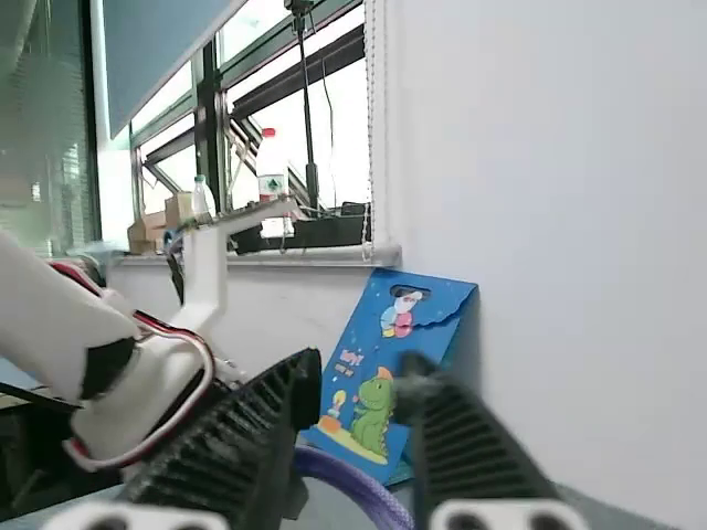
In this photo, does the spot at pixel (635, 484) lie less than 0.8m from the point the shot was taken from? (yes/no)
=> yes
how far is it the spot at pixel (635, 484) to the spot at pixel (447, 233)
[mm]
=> ~339mm
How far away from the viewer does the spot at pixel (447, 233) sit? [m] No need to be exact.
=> ~0.65m
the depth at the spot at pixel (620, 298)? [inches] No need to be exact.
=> ~19in
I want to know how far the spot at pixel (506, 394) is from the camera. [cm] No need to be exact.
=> ~59cm
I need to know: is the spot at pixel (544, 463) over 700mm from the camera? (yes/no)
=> no
